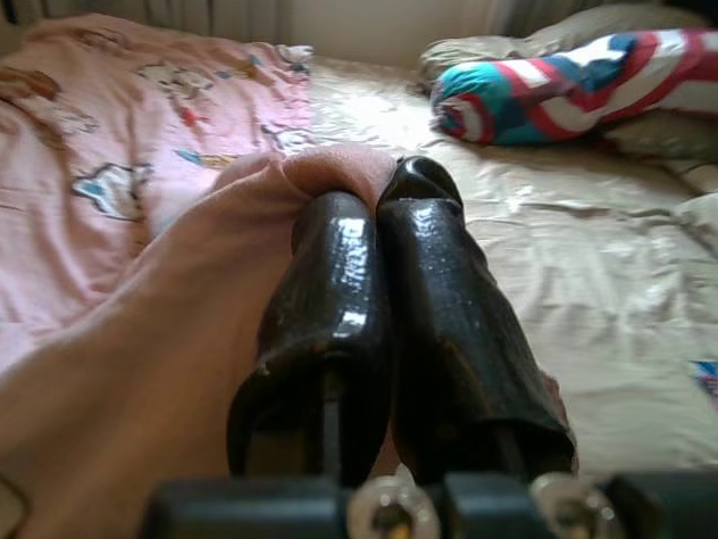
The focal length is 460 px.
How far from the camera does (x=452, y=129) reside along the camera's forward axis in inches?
44.54

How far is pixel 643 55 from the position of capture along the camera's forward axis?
1.068m

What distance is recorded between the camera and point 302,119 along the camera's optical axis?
1.025m

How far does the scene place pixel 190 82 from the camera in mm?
1038

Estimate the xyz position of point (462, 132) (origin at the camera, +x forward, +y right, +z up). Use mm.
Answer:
(1122, 255, 340)

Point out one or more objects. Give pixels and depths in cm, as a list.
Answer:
- striped pillow (566,83): 110.5 cm

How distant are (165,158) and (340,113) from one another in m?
0.555

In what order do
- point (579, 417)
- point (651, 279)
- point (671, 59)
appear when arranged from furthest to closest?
1. point (671, 59)
2. point (651, 279)
3. point (579, 417)

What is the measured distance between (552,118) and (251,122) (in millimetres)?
728

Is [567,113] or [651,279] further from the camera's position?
[567,113]

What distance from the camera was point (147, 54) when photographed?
1112 mm

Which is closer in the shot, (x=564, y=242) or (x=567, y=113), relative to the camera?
(x=564, y=242)

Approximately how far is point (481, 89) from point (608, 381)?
73.7 cm

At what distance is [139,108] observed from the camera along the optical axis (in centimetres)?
86.9

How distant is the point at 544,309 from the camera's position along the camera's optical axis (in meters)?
0.690

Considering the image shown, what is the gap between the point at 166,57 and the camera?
1.127 m

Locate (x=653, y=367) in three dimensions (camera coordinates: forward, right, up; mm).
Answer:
(634, 413, -138)

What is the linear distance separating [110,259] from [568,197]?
0.911 metres
